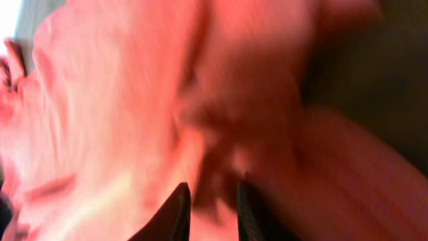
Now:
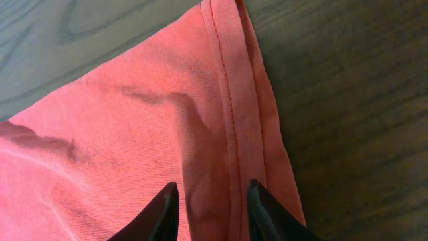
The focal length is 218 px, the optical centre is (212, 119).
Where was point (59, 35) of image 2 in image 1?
out of view
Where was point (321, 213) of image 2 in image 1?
moved
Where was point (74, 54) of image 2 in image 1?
out of view
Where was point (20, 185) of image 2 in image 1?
[83, 39]
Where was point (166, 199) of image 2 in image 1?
on the gripper
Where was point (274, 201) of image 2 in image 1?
on the gripper
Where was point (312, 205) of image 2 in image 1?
moved
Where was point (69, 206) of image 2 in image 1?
[119, 21]
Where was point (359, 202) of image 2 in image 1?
out of view
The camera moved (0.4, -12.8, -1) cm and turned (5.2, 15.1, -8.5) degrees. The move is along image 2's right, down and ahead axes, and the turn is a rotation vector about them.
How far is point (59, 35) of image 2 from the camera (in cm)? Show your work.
Match in image 1: out of view, so can't triangulate
Depth by eye ≈ 17.2 cm
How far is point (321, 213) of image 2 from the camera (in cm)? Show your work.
Match in image 1: it moved, so can't triangulate
Depth by eye ≈ 8.8 cm
